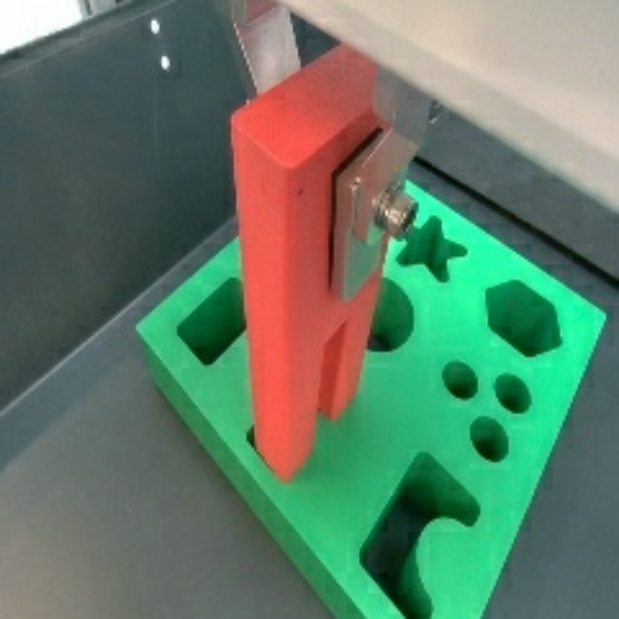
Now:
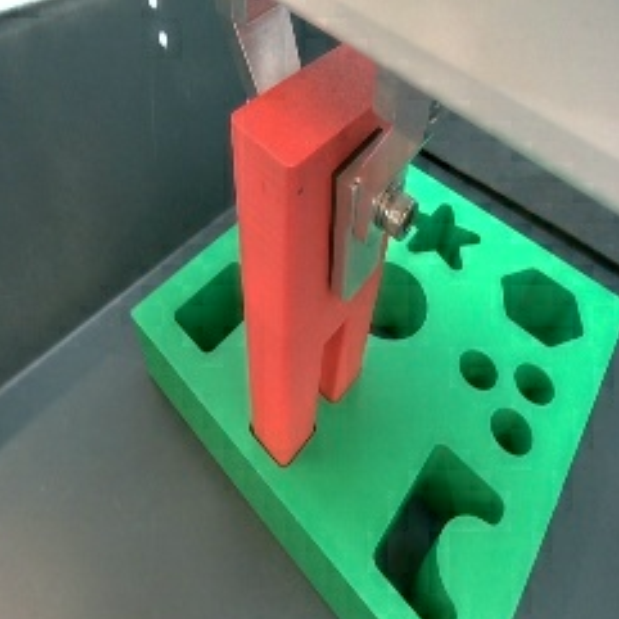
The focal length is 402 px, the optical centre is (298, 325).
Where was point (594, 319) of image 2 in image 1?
[573, 329]
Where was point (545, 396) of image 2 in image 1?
[523, 405]
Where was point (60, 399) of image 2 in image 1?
[71, 407]
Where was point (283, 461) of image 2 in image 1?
[282, 468]
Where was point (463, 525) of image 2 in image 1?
[442, 526]
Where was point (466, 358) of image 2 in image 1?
[450, 368]
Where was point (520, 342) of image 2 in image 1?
[500, 353]
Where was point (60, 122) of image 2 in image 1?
[68, 148]
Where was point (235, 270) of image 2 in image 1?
[233, 287]
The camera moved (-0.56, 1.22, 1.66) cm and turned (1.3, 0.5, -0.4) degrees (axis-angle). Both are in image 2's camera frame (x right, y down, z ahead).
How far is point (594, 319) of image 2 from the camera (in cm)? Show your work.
In image 1: (573, 329)
Lens distortion: small
With the camera's turn undone = (573, 329) rotated by (-1.3, -0.5, 0.4) degrees = (568, 340)
Parallax in x = 568 - 594 = -26 px
Pixels from centre = 568 - 298 = 270 px
Depth = (focal length * move right - pixels from centre * move ahead) / parallax = (402 * (-0.56) - 270 * 1.66) / (-26) = (-225.12 - 448.2) / (-26) = -673.32 / (-26) = 25.9 cm
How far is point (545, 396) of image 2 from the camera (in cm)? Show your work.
In image 1: (523, 405)
Lens distortion: small, but non-square pixels can throw off triangulation
Estimated depth ≈ 22.9 cm
